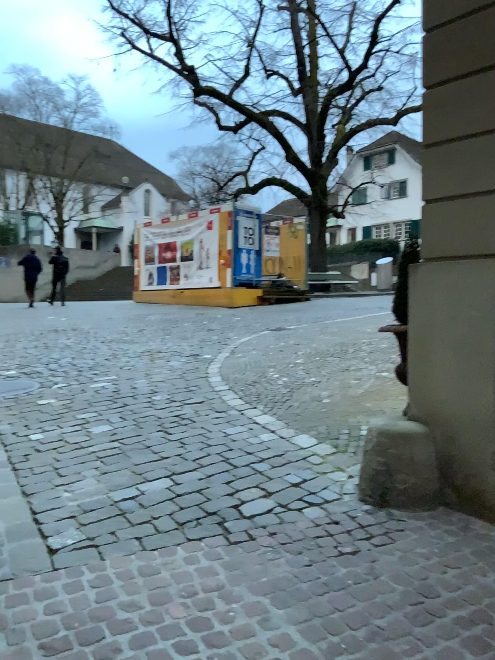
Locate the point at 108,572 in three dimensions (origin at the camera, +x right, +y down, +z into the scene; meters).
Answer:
(-0.59, 1.06, 2.33)

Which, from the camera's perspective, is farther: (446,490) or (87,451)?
(87,451)

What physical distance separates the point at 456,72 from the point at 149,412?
3.39 meters

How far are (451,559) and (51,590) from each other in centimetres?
174

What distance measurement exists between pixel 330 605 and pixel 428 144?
241 cm

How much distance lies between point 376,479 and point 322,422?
1.36 m

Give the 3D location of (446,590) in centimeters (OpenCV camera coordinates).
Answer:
(83, 111, 226)

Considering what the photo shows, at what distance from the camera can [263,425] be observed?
14.7 feet

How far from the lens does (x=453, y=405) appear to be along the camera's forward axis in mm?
3006

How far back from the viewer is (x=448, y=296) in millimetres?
3016

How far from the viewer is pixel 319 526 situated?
2816 millimetres

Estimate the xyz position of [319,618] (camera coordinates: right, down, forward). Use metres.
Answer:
(0.28, 1.13, 2.08)

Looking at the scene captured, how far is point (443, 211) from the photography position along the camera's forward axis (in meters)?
3.04

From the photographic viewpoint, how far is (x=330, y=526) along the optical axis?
2818 millimetres

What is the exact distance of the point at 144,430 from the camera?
4.25 metres

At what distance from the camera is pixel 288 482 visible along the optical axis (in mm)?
3381

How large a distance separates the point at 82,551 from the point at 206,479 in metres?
1.01

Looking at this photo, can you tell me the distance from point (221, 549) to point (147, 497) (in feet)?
2.23

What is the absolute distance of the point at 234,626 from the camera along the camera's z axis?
202 cm
